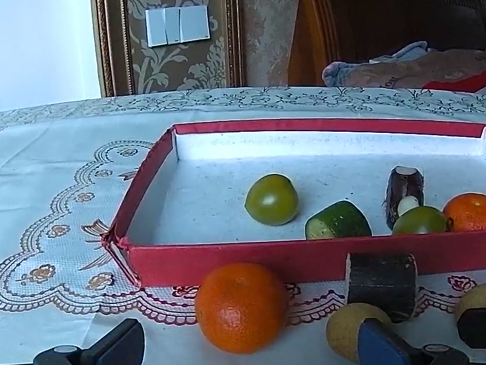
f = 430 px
Operator: Is the claim 'the green fruit seen at (270, 202) is nearer the camera than the orange seen at (242, 300)' false?
Robot: yes
Operator: If a second camera were placed far out along the first camera's view direction, facing back at it, which object would it see as closer, the orange seen at (242, 300) or the green fruit seen at (270, 202)?
Robot: the green fruit
